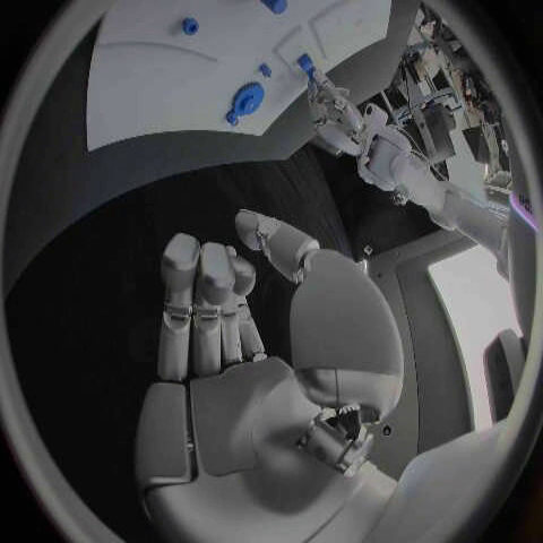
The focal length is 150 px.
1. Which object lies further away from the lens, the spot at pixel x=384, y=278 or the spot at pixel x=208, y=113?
The spot at pixel x=384, y=278
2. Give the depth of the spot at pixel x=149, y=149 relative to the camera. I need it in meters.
0.173 meters
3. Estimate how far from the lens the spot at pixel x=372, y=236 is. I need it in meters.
2.707 meters
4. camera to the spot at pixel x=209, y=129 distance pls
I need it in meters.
0.229 meters
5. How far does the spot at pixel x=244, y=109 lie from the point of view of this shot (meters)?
0.212 meters
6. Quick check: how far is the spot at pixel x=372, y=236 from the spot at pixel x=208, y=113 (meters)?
3.397 meters
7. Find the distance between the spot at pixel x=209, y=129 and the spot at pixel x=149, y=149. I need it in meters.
0.115 meters
